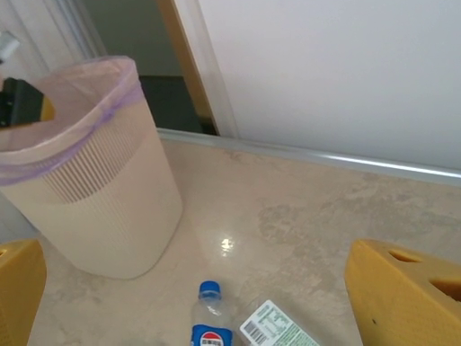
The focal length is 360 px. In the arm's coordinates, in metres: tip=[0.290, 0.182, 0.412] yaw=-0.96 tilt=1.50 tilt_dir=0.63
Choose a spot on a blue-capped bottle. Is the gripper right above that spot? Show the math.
Blue-capped bottle: at (210, 323)
Where the gripper would land: below the image
Error right in the image ≈ -0.090 m
Error up in the image ≈ 0.186 m
Image right, in the arm's axes = (cos(yaw), sin(yaw)) = (cos(-0.96), sin(-0.96)) = (0.574, -0.819)
Image up, in the arm's axes = (-sin(yaw), cos(yaw)) = (0.819, 0.574)
Move = error right · image right + error up · image up = -0.090 · (0.574, -0.819) + 0.186 · (0.819, 0.574) = (0.101, 0.180) m
New position = tip + move = (0.290, 0.182) + (0.101, 0.180) = (0.391, 0.362) m
Length of the move = √(0.101² + 0.180²) = 0.206 m
Lined up (within 0.02 m)? 0.206 ≥ 0.02, so no
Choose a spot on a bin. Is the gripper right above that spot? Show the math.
Bin: at (86, 184)
Where the gripper would land: below the image
Error right in the image ≈ -0.207 m
Error up in the image ≈ 0.300 m
Image right, in the arm's axes = (cos(yaw), sin(yaw)) = (cos(-0.96), sin(-0.96)) = (0.574, -0.819)
Image up, in the arm's axes = (-sin(yaw), cos(yaw)) = (0.819, 0.574)
Move = error right · image right + error up · image up = -0.207 · (0.574, -0.819) + 0.300 · (0.819, 0.574) = (0.127, 0.342) m
New position = tip + move = (0.290, 0.182) + (0.127, 0.342) = (0.417, 0.524) m
Length of the move = √(0.127² + 0.342²) = 0.365 m
Lined up (within 0.02 m)? 0.365 ≥ 0.02, so no
